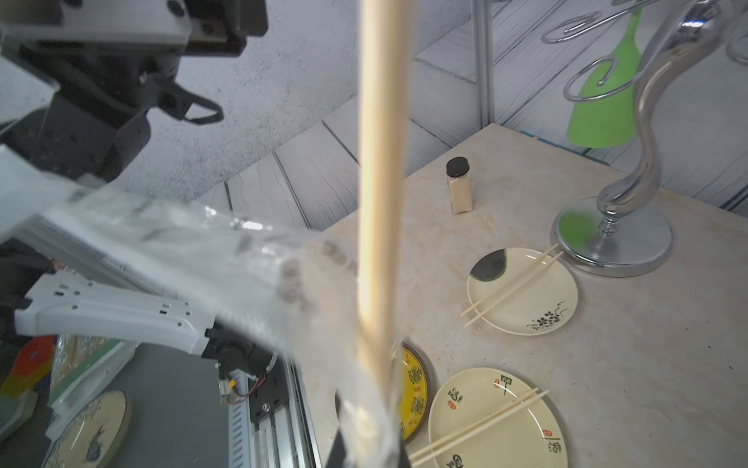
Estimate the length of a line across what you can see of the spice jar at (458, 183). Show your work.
Actual size ≈ 10.8 cm
Edge pixels: (456, 157), (461, 212)
Apparent size = √((461 − 456)² + (212 − 157)²) = 55 px
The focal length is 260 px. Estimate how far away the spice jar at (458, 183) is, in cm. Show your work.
Depth = focal length × actual size ÷ apparent size = 260 × 10.8 ÷ 55 = 51.1 cm
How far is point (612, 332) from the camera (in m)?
0.346
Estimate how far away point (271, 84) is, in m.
0.518
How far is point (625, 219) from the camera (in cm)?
40.8
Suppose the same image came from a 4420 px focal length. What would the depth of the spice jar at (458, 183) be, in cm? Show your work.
Depth = focal length × actual size ÷ apparent size = 4420 × 10.8 ÷ 55 = 867.9 cm
